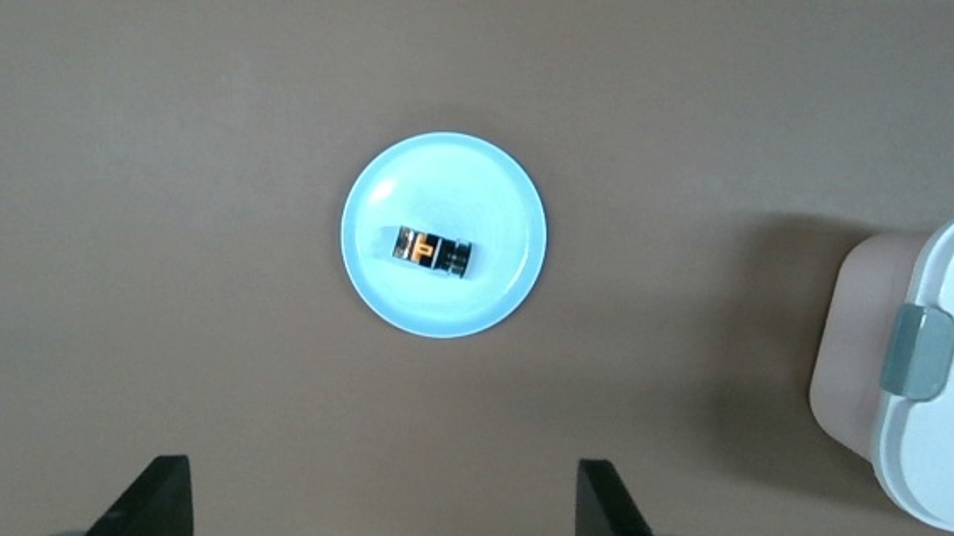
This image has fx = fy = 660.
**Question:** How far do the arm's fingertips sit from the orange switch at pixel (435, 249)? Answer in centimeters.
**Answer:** 41.7 centimeters.

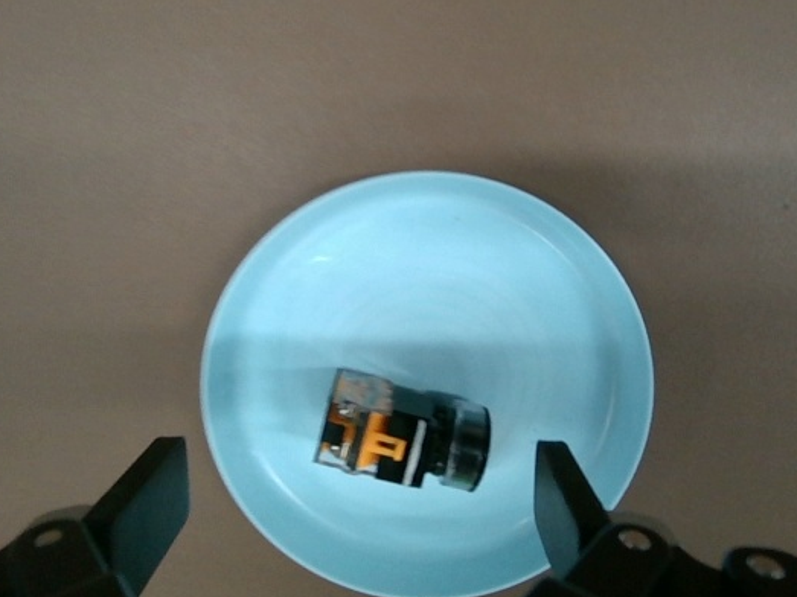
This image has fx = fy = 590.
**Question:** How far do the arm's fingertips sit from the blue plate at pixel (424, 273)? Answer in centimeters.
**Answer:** 10.4 centimeters.

